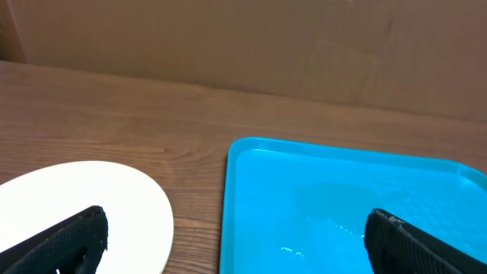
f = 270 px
Operator: how far forward along the approach axis is the tray located at (351, 200) relative to the finger tips
Roughly is fine. Say it as you would aloud.
Robot: twenty centimetres
Operator: Sideways adjustment for the tray located at (351, 200)? Roughly is fine. Say it as you would aloud.
Robot: fifteen centimetres to the right
